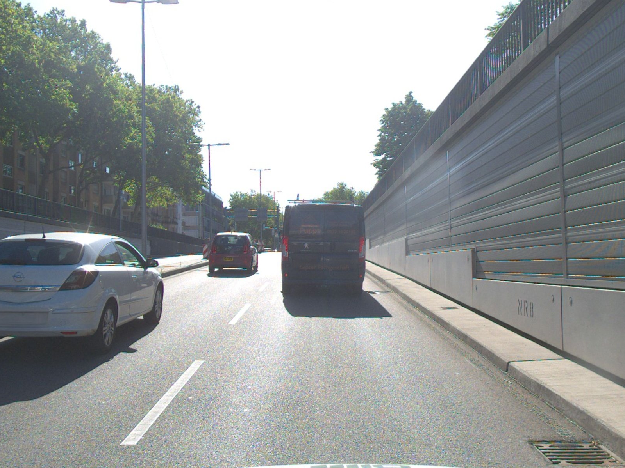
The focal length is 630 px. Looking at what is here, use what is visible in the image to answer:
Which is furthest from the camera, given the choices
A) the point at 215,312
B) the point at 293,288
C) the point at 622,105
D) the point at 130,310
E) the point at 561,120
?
the point at 293,288

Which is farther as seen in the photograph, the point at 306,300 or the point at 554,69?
the point at 306,300

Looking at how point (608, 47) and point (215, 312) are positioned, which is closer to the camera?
point (608, 47)

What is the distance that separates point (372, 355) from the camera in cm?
799

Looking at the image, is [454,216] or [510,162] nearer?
[510,162]

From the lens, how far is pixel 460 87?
1309 cm

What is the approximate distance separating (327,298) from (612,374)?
29.9ft

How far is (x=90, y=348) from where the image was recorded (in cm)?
718

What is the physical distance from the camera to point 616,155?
19.4 ft

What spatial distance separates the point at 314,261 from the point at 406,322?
3.98m

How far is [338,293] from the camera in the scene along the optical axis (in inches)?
630

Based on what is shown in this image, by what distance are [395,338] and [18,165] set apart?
58.9 metres

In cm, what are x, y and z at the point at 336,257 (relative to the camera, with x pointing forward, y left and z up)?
(1456, -55, -53)

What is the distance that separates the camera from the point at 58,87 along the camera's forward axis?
128ft

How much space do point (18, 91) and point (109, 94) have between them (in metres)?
13.0

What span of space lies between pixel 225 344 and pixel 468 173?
5569 mm

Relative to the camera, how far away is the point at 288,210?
14.7 m

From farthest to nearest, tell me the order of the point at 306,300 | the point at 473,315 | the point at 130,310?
1. the point at 306,300
2. the point at 473,315
3. the point at 130,310

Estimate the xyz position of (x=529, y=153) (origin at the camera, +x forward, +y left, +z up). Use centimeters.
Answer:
(831, -288, 102)

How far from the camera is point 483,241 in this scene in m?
10.8

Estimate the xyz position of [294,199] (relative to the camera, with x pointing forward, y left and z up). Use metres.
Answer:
(15.09, 0.43, 0.80)

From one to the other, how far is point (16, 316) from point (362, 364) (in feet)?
12.4

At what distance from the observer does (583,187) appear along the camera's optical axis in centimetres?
663
